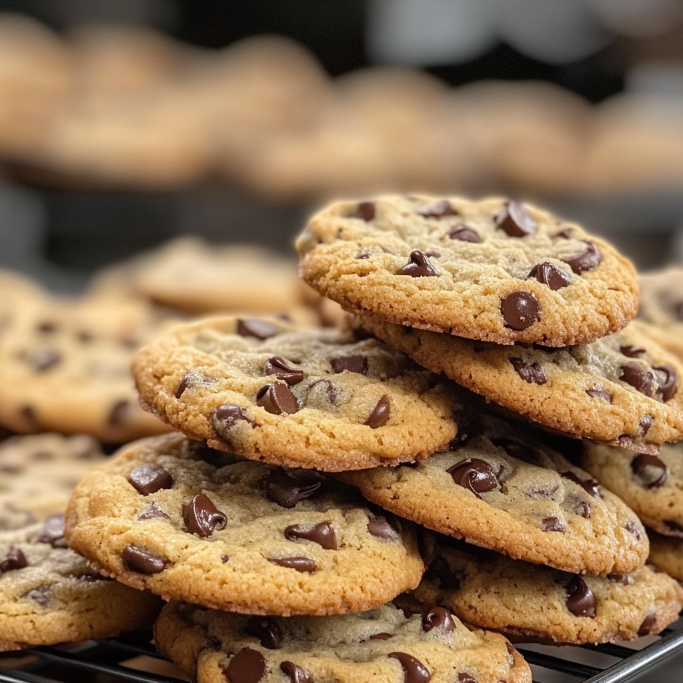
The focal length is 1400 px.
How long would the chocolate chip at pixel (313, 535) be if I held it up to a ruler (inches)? 0.4 in.
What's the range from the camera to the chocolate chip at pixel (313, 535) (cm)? 28.7 cm.
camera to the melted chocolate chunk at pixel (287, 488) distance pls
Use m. 0.302 m.
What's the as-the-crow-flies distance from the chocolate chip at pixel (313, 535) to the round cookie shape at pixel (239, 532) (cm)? 1.5 cm.
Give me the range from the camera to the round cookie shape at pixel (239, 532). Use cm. 28.8 cm.
